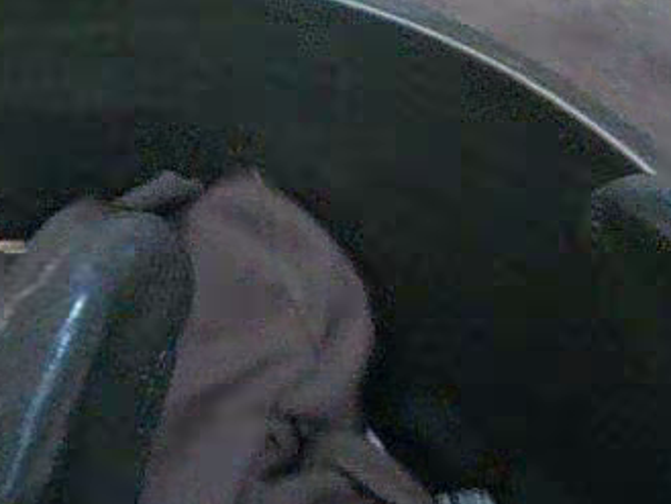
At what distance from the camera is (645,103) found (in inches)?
29.68

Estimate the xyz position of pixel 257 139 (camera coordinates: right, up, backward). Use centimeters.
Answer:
(-2.6, 3.7, -27.6)

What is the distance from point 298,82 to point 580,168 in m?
0.09

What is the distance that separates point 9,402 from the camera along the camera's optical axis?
0.06m

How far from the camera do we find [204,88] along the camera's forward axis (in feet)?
0.86

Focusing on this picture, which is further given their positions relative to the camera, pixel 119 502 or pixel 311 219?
pixel 311 219

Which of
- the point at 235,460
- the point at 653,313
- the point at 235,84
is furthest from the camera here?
the point at 235,84

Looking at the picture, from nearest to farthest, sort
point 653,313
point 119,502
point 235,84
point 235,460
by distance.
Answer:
point 119,502, point 653,313, point 235,460, point 235,84

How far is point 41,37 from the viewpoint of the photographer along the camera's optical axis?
235 millimetres

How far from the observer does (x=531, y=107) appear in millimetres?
237

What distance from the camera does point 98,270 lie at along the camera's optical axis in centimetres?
7.5

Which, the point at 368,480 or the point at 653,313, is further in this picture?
the point at 368,480

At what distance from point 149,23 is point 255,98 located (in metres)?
0.04

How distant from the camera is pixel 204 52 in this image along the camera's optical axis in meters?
0.25

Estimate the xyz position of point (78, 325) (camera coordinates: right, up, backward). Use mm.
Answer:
(-22, -6, -68)

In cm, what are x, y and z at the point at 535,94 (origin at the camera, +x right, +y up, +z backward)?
(5.5, 4.3, -23.5)

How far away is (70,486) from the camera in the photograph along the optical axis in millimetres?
61

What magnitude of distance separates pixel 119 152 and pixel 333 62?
7.6cm

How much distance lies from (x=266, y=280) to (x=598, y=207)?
166mm

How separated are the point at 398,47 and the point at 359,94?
2.0 cm

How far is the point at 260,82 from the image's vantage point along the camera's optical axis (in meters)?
0.26

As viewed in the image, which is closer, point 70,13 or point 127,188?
point 70,13

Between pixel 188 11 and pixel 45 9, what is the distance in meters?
0.04
